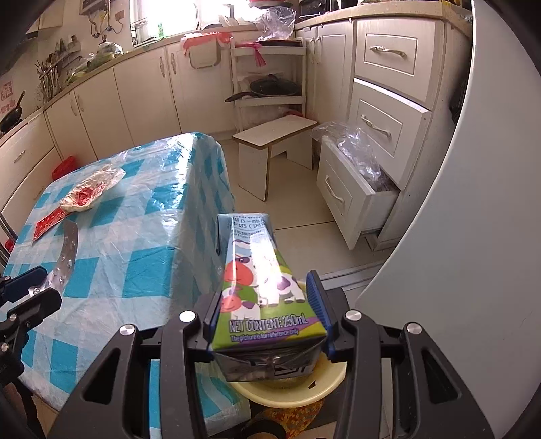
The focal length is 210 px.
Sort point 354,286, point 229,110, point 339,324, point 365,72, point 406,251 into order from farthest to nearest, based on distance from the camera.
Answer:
1. point 229,110
2. point 354,286
3. point 365,72
4. point 406,251
5. point 339,324

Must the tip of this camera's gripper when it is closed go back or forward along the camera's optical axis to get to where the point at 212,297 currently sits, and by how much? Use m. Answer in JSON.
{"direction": "back", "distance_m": 0.039}

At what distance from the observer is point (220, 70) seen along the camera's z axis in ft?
2.991

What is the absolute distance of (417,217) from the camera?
23.9 centimetres

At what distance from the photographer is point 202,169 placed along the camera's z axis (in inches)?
14.52

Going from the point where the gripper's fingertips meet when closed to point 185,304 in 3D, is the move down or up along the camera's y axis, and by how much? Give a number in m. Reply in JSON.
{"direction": "down", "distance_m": 0.039}

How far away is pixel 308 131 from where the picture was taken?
2.839 ft

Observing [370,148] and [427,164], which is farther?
[370,148]

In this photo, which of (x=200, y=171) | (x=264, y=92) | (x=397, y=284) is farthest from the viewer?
(x=264, y=92)

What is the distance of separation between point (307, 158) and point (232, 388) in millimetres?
982

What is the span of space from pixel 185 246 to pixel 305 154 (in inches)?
35.32

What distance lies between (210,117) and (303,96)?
1.922ft

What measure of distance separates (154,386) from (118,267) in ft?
0.418

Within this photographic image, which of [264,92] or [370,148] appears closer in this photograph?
[370,148]

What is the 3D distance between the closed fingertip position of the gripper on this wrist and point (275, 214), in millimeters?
695

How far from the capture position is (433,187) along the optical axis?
0.200 metres

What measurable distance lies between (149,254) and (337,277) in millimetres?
575

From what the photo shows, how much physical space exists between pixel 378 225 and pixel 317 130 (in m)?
0.345

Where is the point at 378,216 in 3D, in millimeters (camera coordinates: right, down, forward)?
(303, -29, 528)

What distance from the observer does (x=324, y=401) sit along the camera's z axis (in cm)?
35.0

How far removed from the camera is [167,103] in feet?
3.262

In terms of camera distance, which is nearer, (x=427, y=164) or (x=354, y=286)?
(x=427, y=164)

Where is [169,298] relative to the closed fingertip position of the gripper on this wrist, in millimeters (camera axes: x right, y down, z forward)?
(-87, 25, 26)

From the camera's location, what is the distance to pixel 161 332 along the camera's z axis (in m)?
0.065

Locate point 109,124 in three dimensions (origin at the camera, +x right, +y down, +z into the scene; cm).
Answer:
(-108.5, -69.0, 95.4)

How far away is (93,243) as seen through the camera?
0.197m

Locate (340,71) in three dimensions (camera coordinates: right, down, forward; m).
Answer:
(0.247, -0.546, 0.548)
